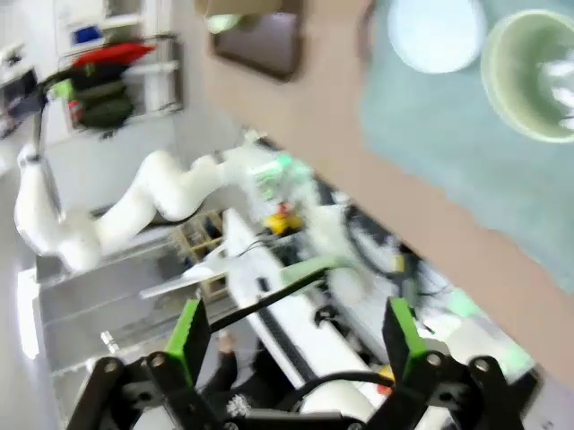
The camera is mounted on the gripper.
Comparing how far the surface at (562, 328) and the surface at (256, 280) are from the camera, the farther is the surface at (256, 280).
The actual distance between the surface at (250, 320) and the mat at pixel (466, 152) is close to 1.39 meters.
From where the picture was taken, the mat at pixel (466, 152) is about 0.35 meters away.
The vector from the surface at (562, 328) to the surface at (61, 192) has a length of 4.86 meters.
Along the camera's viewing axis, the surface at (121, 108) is 3.41 meters out.
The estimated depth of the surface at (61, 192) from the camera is 3.67 meters.
